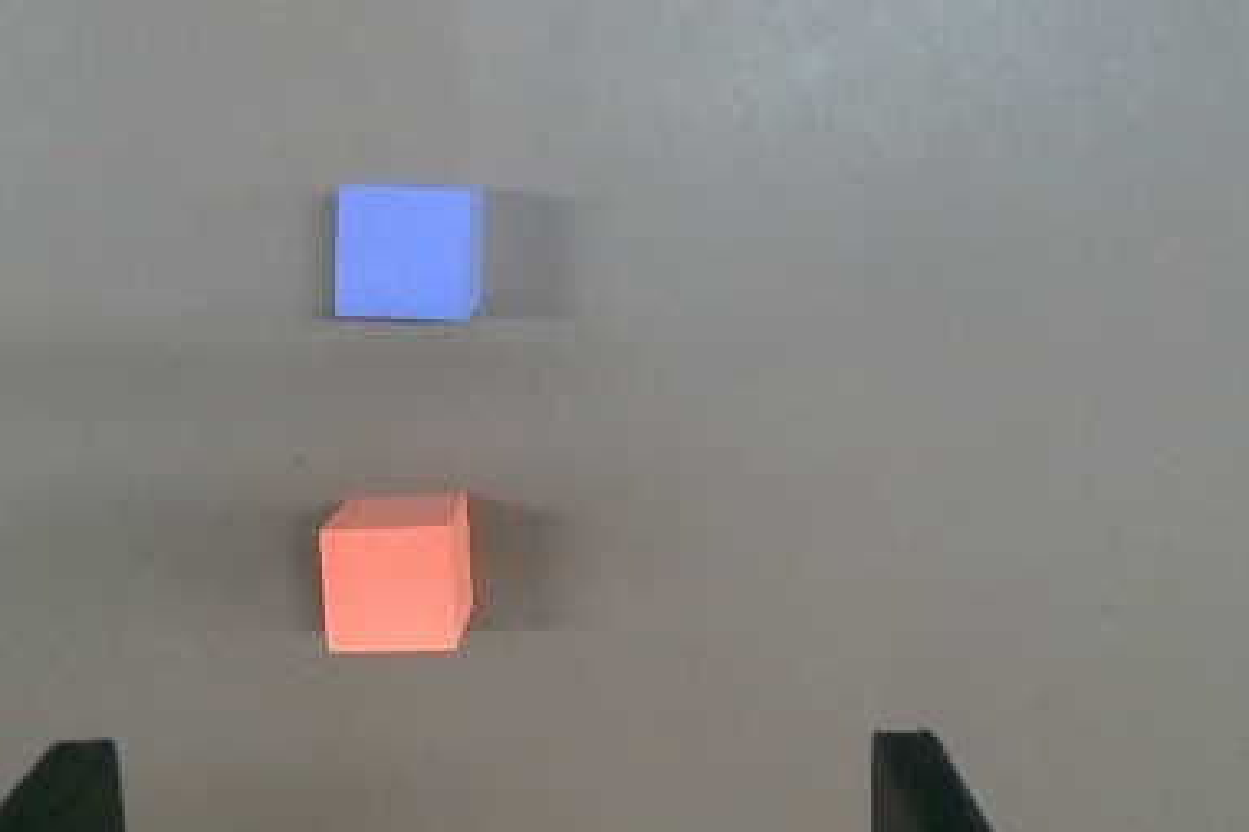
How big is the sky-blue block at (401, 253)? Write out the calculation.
True span ≈ 6.7 cm
Edge pixels: (336, 253), (481, 253)
Span in pixels = 481 - 336 = 145 px
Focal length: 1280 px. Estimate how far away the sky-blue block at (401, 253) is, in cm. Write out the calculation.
Depth = focal length × true span / span in pixels = 1280 × 6.7 / 145 = 59.1 cm
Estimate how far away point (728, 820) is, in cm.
67.2
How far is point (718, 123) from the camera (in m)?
0.63
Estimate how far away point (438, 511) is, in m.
0.63
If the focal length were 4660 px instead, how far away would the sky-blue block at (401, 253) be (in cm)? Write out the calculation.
Depth = focal length × true span / span in pixels = 4660 × 6.7 / 145 = 215.3 cm
